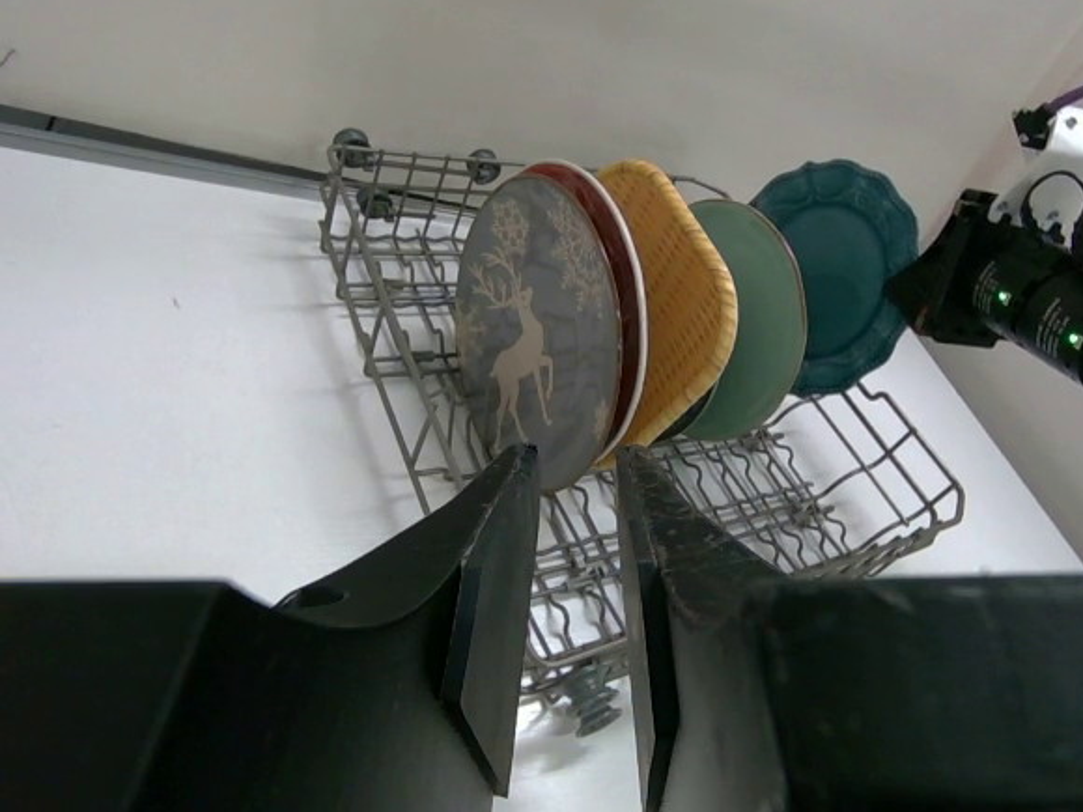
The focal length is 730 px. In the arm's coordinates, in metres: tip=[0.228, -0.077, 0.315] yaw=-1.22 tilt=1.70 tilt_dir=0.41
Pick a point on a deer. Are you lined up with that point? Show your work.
Deer: pixel (525, 357)
Going straight down, the gripper lands: below the picture
Gap right in the picture ≈ 0.040 m
Gap up in the picture ≈ 0.263 m
Picture right, in the arm's axes = (cos(yaw), sin(yaw)) = (cos(-1.22), sin(-1.22)) = (0.344, -0.939)
Picture up, in the arm's axes = (-sin(yaw), cos(yaw)) = (0.939, 0.344)
Move = gap right × picture right + gap up × picture up = 0.040 × (0.344, -0.939) + 0.263 × (0.939, 0.344) = (0.261, 0.053) m
Goal = tip + move = (0.228, -0.077) + (0.261, 0.053) = (0.489, -0.024) m
Distance to move = √(0.261² + 0.053²) = 0.266 m
Lined up (within 0.02 m)? 0.266 ≥ 0.02, so no
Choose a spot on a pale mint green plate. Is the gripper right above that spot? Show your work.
Pale mint green plate: pixel (760, 370)
Going straight down, the gripper lands: below the picture
Gap right in the picture ≈ 0.214 m
Gap up in the picture ≈ 0.304 m
Picture right, in the arm's axes = (cos(yaw), sin(yaw)) = (cos(-1.22), sin(-1.22)) = (0.344, -0.939)
Picture up, in the arm's axes = (-sin(yaw), cos(yaw)) = (0.939, 0.344)
Move = gap right × picture right + gap up × picture up = 0.214 × (0.344, -0.939) + 0.304 × (0.939, 0.344) = (0.359, -0.096) m
Goal = tip + move = (0.228, -0.077) + (0.359, -0.096) = (0.587, -0.173) m
Distance to move = √(0.359² + (-0.096)²) = 0.372 m
Lined up (within 0.02 m)? 0.372 ≥ 0.02, so no
